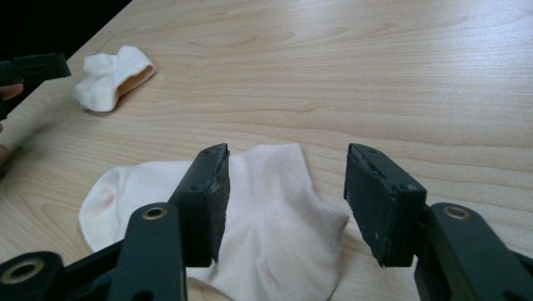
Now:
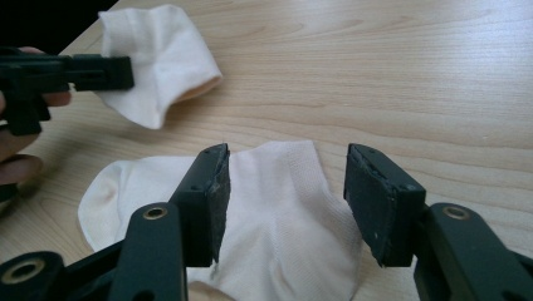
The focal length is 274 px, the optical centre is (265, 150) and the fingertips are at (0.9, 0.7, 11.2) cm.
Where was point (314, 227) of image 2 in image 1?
[300, 225]
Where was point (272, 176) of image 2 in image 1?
[261, 177]
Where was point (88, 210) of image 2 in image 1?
[89, 214]
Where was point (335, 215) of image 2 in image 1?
[316, 212]
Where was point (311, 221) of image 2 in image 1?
[296, 219]
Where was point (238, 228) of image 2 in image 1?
[229, 227]
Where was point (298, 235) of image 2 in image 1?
[285, 232]
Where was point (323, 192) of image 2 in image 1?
[307, 192]
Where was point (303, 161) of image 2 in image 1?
[290, 163]
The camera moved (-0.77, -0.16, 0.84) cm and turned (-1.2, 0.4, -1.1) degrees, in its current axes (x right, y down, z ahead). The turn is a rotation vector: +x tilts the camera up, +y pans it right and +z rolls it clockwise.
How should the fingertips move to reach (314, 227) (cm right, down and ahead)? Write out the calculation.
Same point in image 1: (300, 225)
Lens distortion: small
With the camera's turn undone = (300, 225) rotated by (1.2, -0.4, 1.1) degrees = (296, 219)
Disparity in x = 296 - 314 = -18 px
Pixels from centre = 296 - 265 = 31 px
Depth = (focal length × move right - pixels from centre × move ahead) / disparity = (274 × (-0.77) - 31 × 0.84) / (-18) = (-210.98 - 26.04) / (-18) = -237.02 / (-18) = 13.2 cm
Right of the camera = (x - centre x) × depth / focal length = (314 - 265) × 13.2 / 274 = 2.4 cm
Down from the camera = (y - centre y) × depth / focal length = (227 - 150) × 13.2 / 274 = 3.7 cm
Offset = (right, down, depth) - fingertips = (2.4, 3.7, 13.2) - (0.9, 0.7, 11.2) = (1.5, 3.0, 2.0) cm
Between the fingers? no
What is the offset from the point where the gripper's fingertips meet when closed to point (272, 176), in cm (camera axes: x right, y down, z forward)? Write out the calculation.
Same point in image 1: (261, 177)
Lens distortion: small
With the camera's turn undone = (261, 177) rotated by (1.2, -0.4, 1.1) degrees = (259, 171)
Disparity in x = 259 - 272 = -13 px
Pixels from centre = 259 - 265 = -6 px
Depth = (focal length × move right - pixels from centre × move ahead) / disparity = (274 × (-0.77) - (-6) × 0.84) / (-13) = (-210.98 - (-5.04)) / (-13) = -205.94 / (-13) = 15.8 cm
Right of the camera = (x - centre x) × depth / focal length = (272 - 265) × 15.8 / 274 = 0.4 cm
Down from the camera = (y - centre y) × depth / focal length = (176 - 150) × 15.8 / 274 = 1.5 cm
Offset = (right, down, depth) - fingertips = (0.4, 1.5, 15.8) - (0.9, 0.7, 11.2) = (-0.5, 0.8, 4.6) cm
Between the fingers? no
